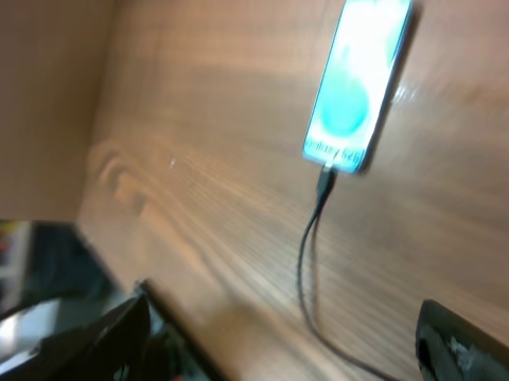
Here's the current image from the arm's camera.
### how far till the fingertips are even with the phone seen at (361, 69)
Something like 0.24 meters.

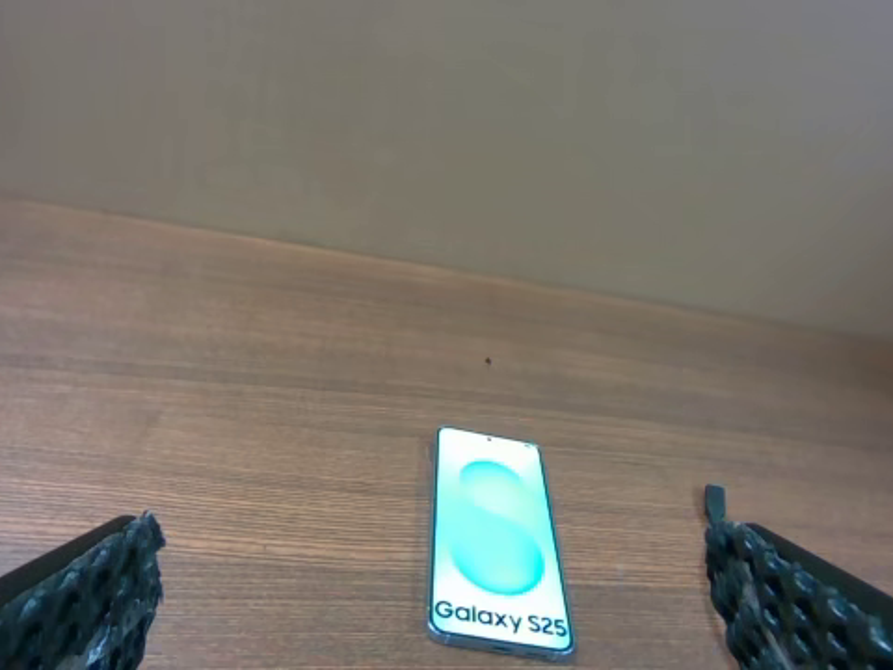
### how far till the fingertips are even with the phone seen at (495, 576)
Something like 0.15 meters.

